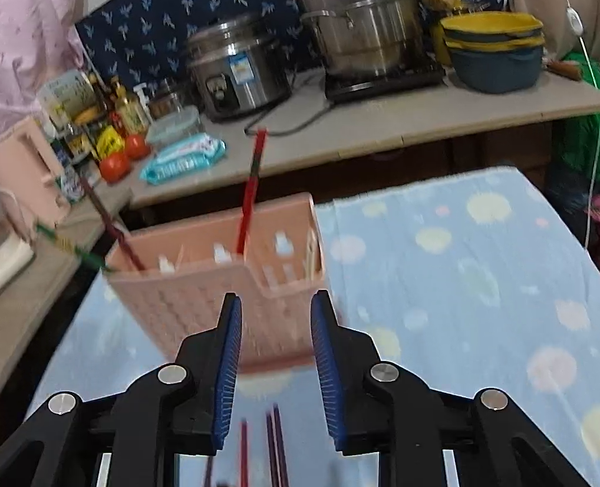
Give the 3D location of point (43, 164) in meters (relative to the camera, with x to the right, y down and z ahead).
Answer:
(-0.566, -0.166, 0.652)

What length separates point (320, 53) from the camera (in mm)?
785

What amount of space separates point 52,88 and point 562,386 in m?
1.392

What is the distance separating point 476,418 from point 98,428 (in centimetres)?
8.1

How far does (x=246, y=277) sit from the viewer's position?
0.264m

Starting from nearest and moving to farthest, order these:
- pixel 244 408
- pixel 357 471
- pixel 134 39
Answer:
pixel 357 471 → pixel 244 408 → pixel 134 39

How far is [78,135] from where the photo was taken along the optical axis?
0.902 meters

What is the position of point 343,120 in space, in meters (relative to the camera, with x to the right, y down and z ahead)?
(0.091, -0.250, 0.716)

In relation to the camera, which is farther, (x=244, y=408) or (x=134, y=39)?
(x=134, y=39)

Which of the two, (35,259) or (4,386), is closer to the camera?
(4,386)

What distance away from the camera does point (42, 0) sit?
0.755 meters

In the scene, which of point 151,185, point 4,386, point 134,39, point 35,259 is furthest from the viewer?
point 134,39

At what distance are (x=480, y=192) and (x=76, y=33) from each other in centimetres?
137.7

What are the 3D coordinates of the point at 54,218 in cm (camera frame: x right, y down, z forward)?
(-54.7, -4.7, 68.3)

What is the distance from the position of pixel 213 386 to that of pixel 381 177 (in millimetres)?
734

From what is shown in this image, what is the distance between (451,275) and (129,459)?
37.3cm

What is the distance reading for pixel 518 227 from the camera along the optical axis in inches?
15.34

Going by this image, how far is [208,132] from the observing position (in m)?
0.911

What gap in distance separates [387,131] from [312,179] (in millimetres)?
209

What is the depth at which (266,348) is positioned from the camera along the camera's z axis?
323 mm

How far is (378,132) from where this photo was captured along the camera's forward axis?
63.3 centimetres

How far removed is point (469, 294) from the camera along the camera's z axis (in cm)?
34.4

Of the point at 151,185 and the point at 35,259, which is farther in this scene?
the point at 151,185
